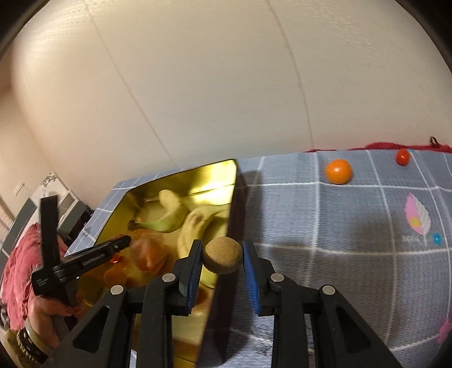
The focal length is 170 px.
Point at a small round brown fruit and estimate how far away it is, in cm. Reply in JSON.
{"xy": [223, 259], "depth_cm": 10.4}
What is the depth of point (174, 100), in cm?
34.9
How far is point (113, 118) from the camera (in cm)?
44.9
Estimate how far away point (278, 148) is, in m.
0.348
